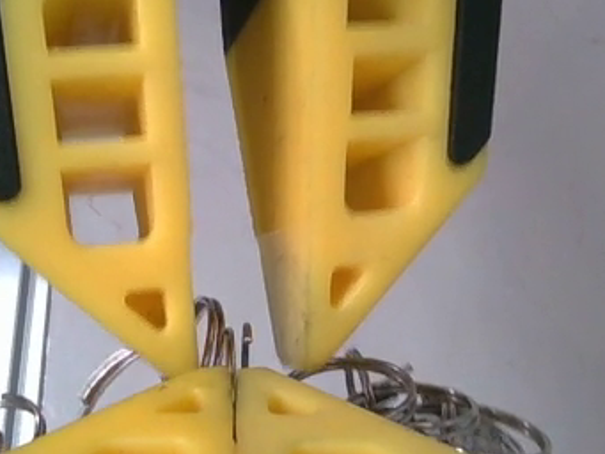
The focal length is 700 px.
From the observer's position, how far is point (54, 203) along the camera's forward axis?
0.264 feet

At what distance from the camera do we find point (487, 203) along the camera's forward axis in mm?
483

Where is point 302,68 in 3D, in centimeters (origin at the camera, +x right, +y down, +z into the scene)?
(0.0, -2.1, 9.1)

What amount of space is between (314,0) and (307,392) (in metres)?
0.048

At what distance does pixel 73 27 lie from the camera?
0.278 feet

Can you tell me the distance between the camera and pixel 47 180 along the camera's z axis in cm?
7.9

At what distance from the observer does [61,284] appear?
84 mm

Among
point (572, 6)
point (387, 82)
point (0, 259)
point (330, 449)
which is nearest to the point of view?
point (330, 449)

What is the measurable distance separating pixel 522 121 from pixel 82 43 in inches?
18.36

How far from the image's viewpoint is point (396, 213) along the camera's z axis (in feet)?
0.317

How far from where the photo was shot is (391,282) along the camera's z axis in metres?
0.100

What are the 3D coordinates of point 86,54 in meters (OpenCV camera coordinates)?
(-0.025, -0.020, 0.077)

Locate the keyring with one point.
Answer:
[231,339]

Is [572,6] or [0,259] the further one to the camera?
[572,6]

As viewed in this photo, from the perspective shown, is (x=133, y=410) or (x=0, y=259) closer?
(x=133, y=410)

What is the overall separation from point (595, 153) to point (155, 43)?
1.584 feet

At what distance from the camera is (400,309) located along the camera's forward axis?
1.467ft

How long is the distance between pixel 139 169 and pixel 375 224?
3.3cm
